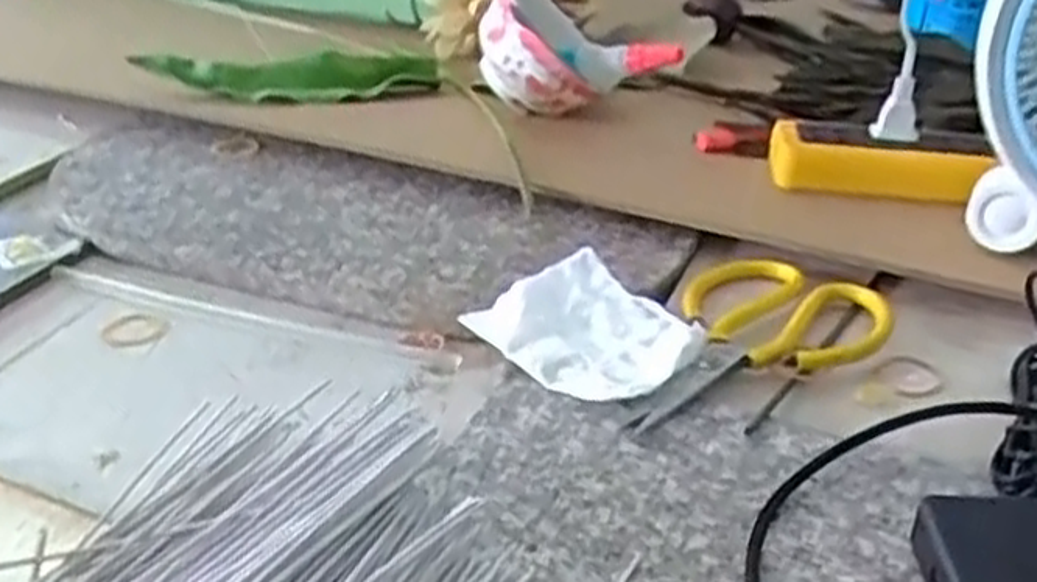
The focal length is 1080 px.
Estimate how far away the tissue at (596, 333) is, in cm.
56.0
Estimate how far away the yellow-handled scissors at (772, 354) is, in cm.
55.4
